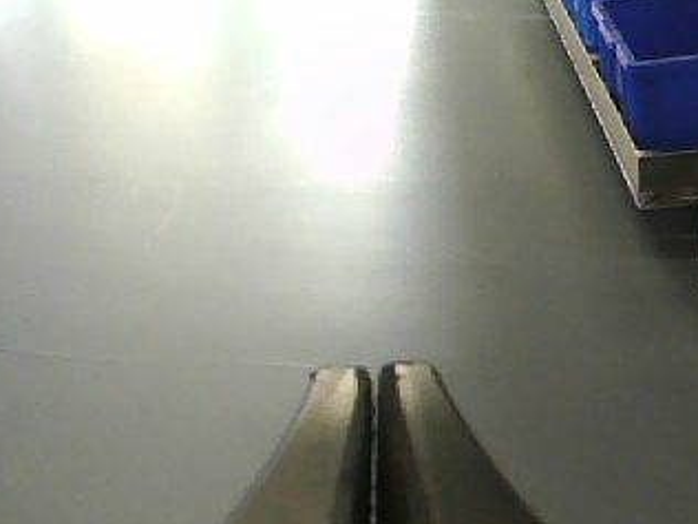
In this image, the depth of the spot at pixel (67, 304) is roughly 186.1 cm.
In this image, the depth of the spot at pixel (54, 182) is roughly 224.3 cm.
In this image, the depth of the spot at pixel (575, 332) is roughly 177.9 cm.
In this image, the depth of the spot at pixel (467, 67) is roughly 278.2 cm.
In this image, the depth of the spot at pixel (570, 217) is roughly 210.2 cm.
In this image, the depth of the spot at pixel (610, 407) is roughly 161.7 cm.
